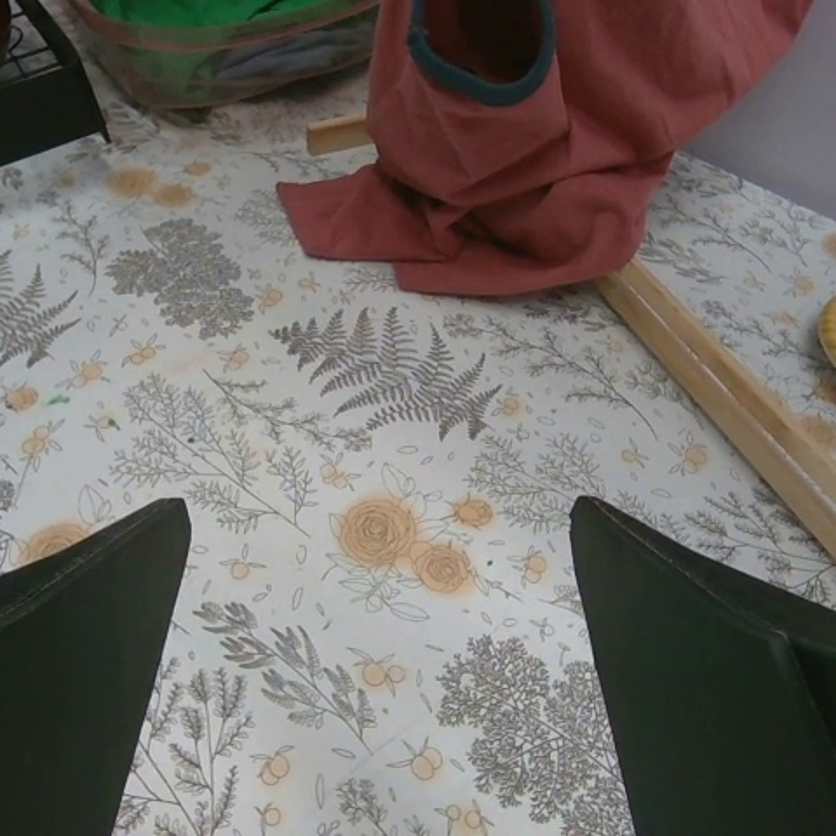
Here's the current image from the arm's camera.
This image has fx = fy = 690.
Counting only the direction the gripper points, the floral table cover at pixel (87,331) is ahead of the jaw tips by 26.0 cm.
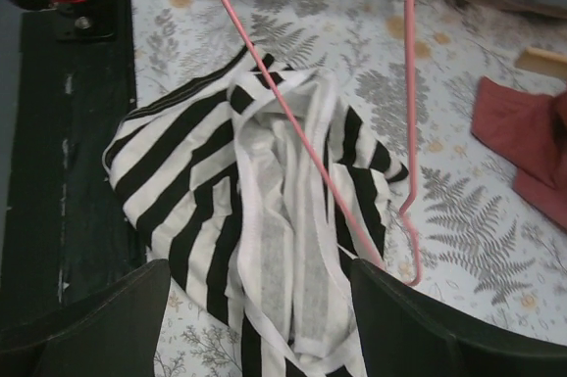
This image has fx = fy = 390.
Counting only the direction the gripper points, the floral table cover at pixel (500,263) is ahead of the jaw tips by 13.2 cm.
